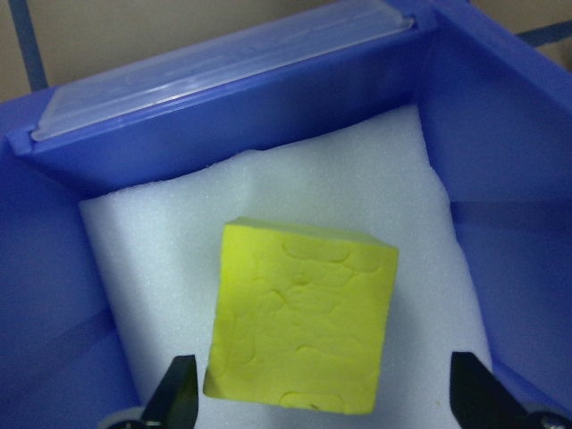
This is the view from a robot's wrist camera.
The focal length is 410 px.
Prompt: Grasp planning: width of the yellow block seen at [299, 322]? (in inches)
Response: 2.3

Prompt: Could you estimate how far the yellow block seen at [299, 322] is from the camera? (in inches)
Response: 5.5

